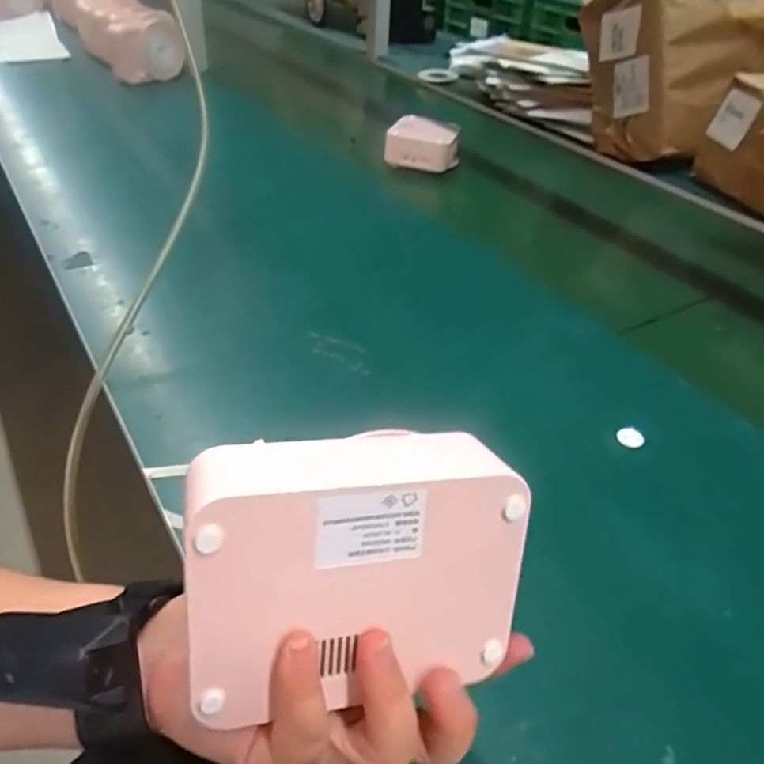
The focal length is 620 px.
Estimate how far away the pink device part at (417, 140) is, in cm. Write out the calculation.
Opposite edges: (384, 145), (458, 144)
Actual size ~ 11.6 cm
Size in the image = sqrt((458 - 384)**2 + (145 - 144)**2) = 74 px
Distance = focal length * actual size / size in the image = 620 * 11.6 / 74 = 97.2 cm
